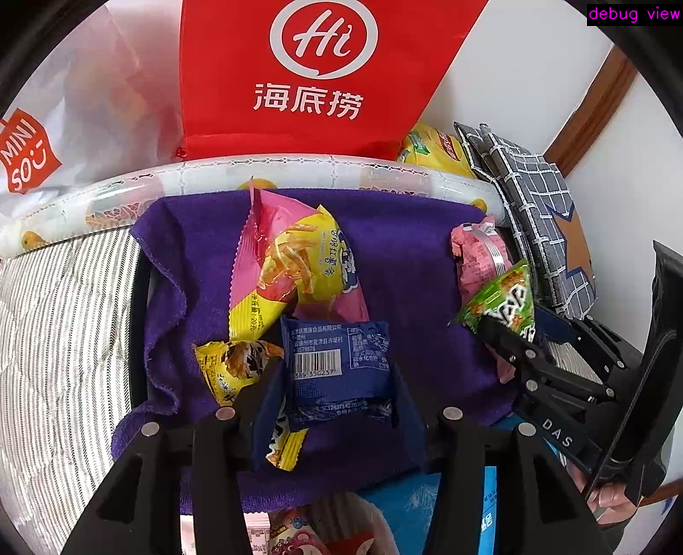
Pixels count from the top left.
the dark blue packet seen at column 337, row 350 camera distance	0.112 m
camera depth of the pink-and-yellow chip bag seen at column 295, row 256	0.139 m
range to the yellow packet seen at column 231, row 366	0.102 m
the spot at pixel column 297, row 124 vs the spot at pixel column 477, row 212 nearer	The spot at pixel column 297, row 124
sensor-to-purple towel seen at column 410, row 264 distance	0.229 m
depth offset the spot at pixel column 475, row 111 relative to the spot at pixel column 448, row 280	0.080 m
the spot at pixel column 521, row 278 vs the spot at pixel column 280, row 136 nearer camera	The spot at pixel column 521, row 278
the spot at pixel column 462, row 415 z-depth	0.070 m
